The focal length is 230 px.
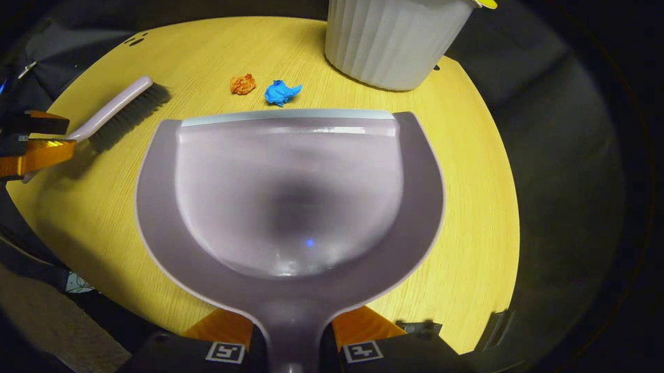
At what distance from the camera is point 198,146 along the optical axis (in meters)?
0.154

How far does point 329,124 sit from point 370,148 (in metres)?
0.038

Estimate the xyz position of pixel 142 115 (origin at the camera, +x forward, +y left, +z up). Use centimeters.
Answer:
(21.5, 26.4, 12.3)

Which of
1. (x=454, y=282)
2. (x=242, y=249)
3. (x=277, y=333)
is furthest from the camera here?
(x=454, y=282)

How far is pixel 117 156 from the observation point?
0.188 meters

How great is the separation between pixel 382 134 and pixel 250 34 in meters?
0.412

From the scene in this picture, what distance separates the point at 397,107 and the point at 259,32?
0.344m

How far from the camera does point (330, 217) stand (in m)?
0.155

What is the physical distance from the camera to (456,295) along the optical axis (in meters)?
0.198

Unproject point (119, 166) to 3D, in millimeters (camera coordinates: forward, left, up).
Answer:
(185, 267, 34)

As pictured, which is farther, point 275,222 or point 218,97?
point 218,97

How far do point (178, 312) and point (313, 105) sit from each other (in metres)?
0.313

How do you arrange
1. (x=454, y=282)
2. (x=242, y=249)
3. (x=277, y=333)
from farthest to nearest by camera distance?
(x=454, y=282) > (x=242, y=249) > (x=277, y=333)

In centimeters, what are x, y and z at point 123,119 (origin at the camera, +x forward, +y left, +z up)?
(19.0, 28.1, 11.2)

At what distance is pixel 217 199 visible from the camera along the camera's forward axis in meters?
0.147

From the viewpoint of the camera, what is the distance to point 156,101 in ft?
0.736

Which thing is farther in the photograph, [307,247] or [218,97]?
[218,97]

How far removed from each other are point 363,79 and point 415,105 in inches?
3.58

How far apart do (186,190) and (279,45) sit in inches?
14.06

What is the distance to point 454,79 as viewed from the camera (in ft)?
1.222

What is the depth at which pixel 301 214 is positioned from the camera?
15.3cm

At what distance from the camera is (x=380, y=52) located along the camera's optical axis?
0.235 metres

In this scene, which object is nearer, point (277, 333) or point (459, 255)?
point (277, 333)
